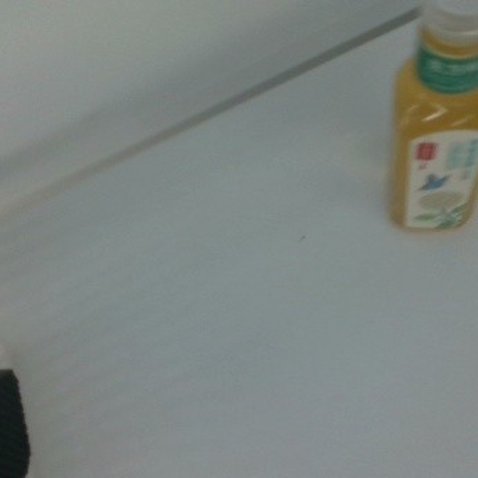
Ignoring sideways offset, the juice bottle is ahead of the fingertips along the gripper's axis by 0.255m.
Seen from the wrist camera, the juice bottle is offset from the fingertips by 0.113m right.
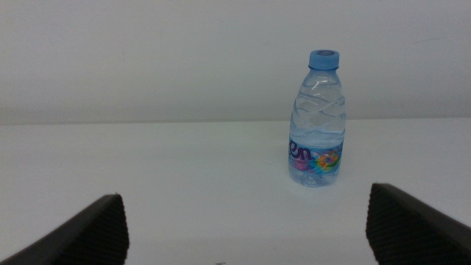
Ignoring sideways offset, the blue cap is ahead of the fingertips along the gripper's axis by 0.262m.
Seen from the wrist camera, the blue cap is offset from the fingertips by 0.089m right.
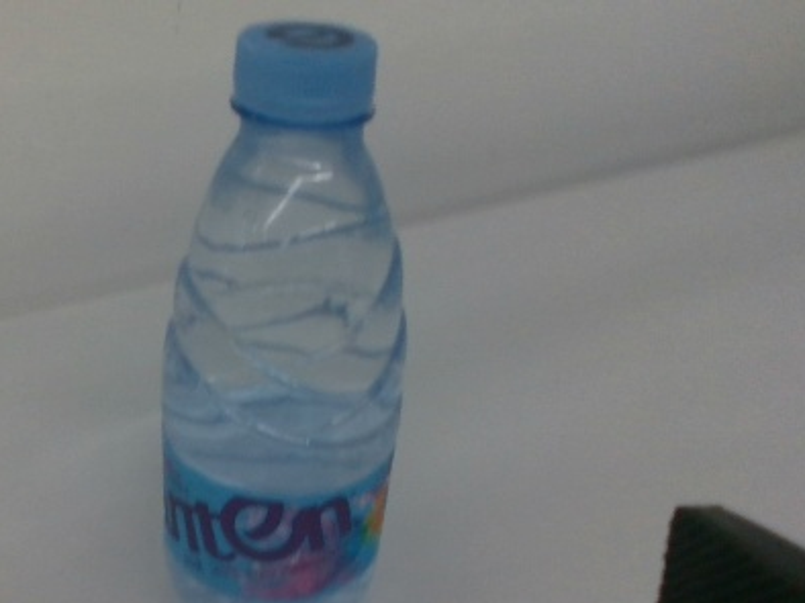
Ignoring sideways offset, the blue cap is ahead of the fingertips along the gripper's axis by 0.104m.
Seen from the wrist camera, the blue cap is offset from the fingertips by 0.006m right.
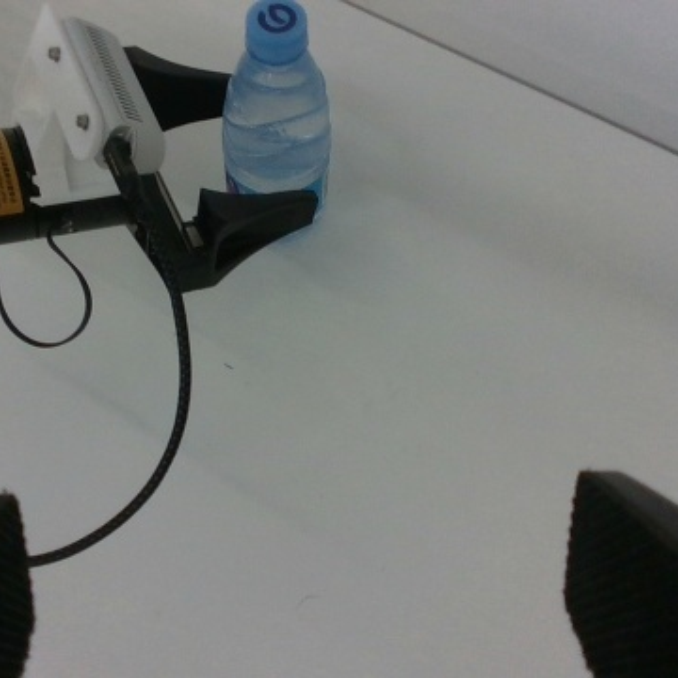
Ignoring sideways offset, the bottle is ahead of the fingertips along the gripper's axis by 0.386m.
